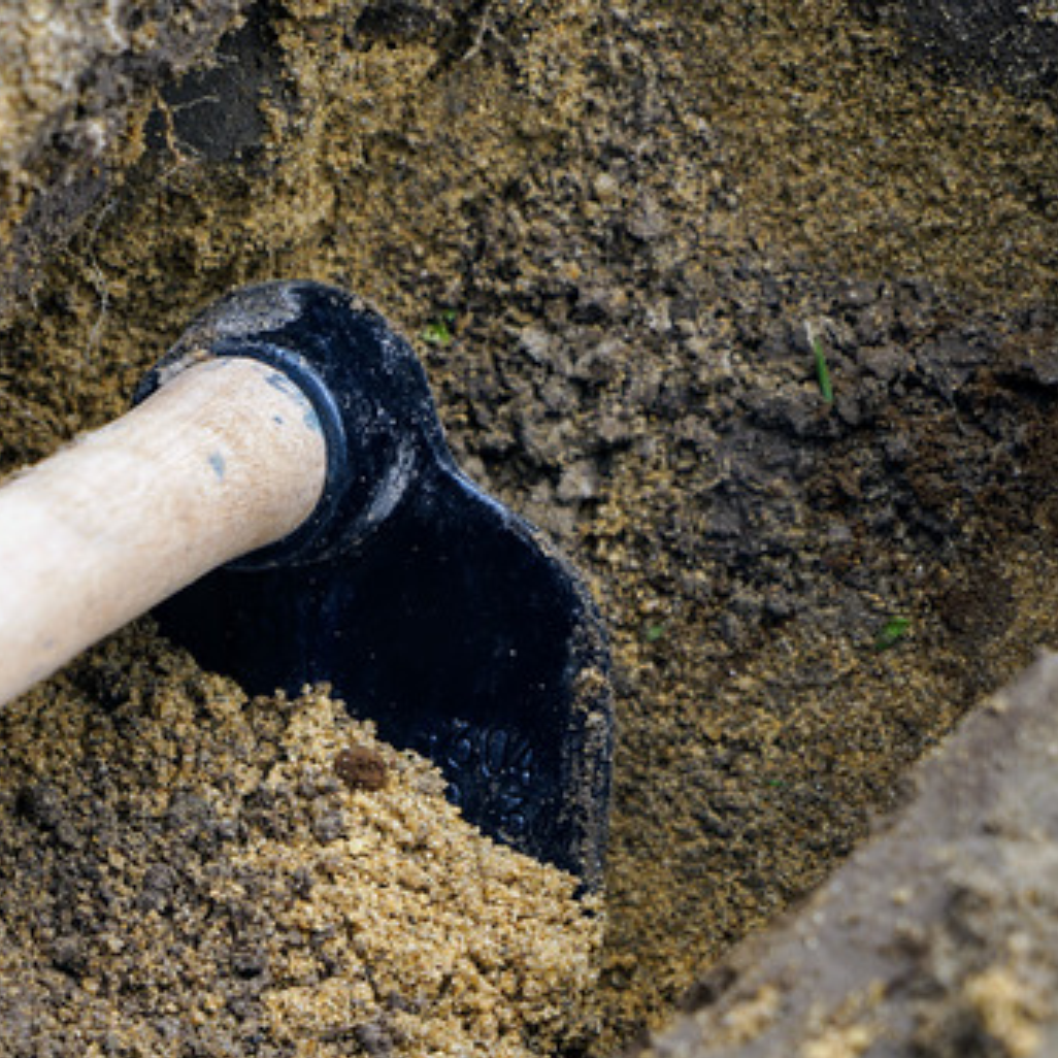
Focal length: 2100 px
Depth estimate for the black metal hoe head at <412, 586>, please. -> 55.6 cm.
